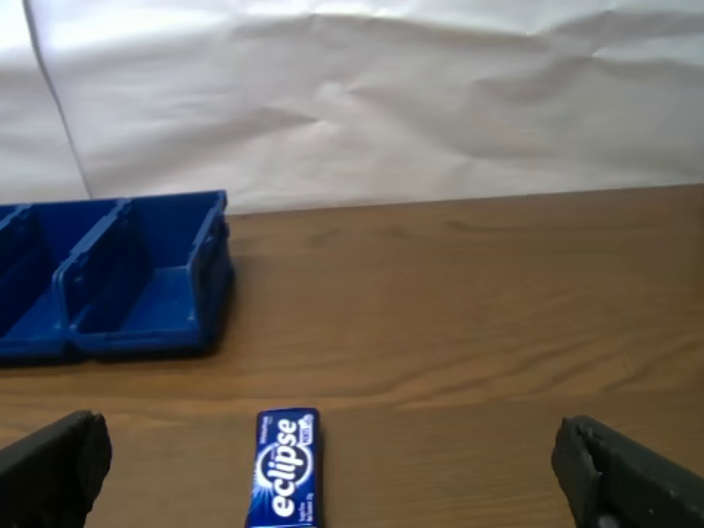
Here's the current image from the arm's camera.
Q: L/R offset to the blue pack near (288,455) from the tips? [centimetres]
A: Best guess: 2.9 cm left.
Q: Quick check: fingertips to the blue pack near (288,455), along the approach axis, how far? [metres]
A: 0.113 m more.
